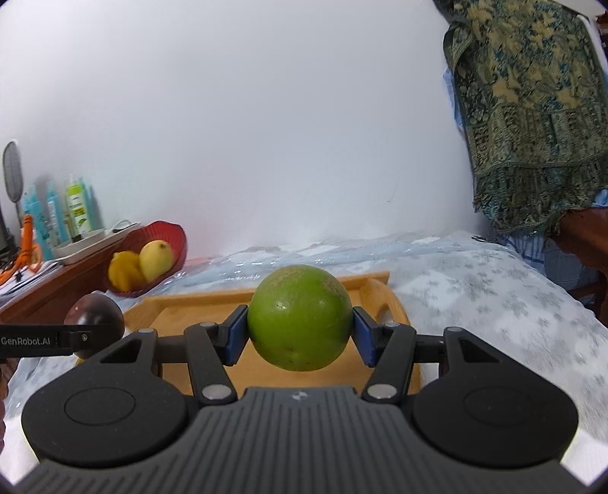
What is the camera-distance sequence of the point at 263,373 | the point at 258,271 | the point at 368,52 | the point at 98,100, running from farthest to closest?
the point at 98,100 > the point at 368,52 > the point at 258,271 > the point at 263,373

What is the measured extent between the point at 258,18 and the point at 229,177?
443 millimetres

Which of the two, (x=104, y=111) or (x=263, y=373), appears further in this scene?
(x=104, y=111)

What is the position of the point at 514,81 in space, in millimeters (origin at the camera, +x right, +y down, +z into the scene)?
(474, -358, 418)

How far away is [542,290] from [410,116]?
1.615ft

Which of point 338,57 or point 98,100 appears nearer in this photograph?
point 338,57

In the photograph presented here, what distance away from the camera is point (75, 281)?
0.47 meters

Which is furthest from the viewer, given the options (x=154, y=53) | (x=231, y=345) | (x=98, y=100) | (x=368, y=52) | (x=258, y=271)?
(x=98, y=100)

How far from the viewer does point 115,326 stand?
0.20m

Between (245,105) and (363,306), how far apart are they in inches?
22.23

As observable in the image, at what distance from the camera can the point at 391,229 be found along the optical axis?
27.17 inches

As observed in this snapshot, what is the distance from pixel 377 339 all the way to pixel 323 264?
1.322 ft

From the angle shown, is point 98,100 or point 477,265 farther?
point 98,100

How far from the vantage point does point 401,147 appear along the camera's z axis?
2.048 ft

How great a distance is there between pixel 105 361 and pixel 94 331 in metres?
0.16

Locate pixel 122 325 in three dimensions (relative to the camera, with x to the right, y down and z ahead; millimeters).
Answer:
(-160, 73, 208)

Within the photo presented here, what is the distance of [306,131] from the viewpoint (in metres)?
0.64

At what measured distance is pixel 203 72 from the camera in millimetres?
618

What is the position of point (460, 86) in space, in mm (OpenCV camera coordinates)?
(375, -368, 517)

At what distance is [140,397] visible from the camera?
49mm

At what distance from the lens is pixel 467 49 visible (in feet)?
1.52

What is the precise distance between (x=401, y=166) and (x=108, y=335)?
0.66 metres

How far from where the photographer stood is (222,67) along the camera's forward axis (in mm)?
610
